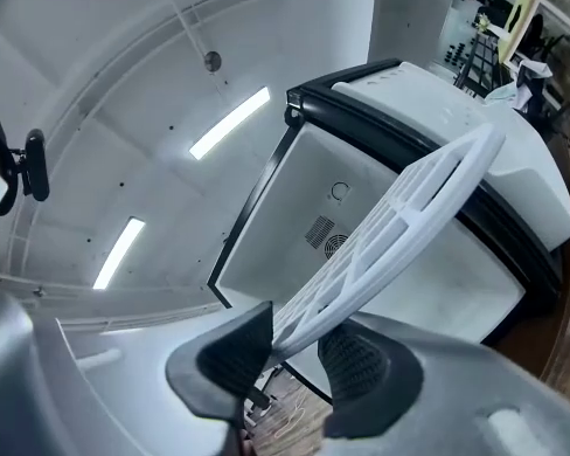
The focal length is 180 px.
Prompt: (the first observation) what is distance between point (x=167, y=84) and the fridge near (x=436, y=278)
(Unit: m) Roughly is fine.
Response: 2.80 m

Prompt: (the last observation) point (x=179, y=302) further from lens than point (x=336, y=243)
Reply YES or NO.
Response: YES

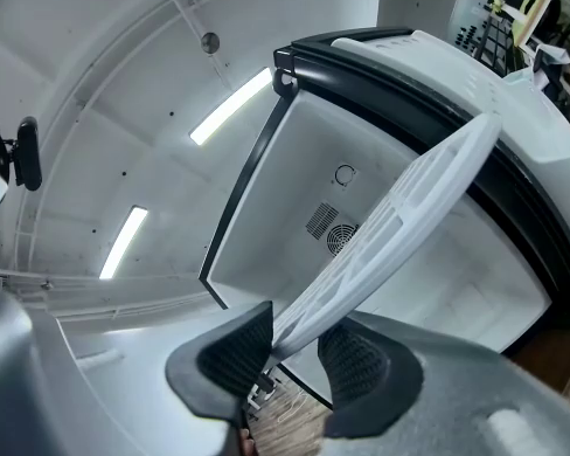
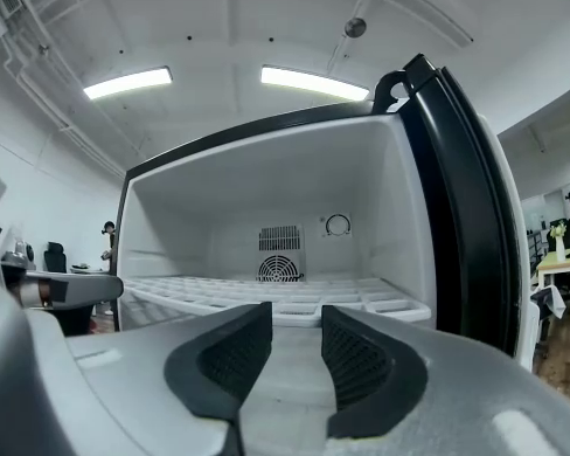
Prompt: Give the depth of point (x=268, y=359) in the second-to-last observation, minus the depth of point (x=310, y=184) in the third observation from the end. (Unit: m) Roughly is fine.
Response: -0.26 m

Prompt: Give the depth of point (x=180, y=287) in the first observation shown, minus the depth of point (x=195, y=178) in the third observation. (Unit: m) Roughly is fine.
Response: 3.87 m

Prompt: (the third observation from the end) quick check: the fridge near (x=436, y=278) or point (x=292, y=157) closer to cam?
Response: point (x=292, y=157)

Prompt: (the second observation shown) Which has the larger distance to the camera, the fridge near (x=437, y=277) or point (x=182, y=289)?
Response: point (x=182, y=289)

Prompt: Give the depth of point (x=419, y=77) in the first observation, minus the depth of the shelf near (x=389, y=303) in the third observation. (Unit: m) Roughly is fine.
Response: 0.11 m

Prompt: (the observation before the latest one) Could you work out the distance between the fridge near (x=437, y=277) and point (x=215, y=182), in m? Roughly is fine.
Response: 3.56 m

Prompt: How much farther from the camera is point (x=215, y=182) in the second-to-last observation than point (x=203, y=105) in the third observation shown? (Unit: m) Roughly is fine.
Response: 0.80 m

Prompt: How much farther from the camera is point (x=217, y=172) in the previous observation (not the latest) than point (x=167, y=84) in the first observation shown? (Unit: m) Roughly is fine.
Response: 1.62 m

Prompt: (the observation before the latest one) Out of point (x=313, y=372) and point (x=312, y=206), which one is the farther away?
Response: point (x=312, y=206)

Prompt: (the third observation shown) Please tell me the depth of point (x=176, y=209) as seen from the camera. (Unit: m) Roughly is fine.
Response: 0.31 m

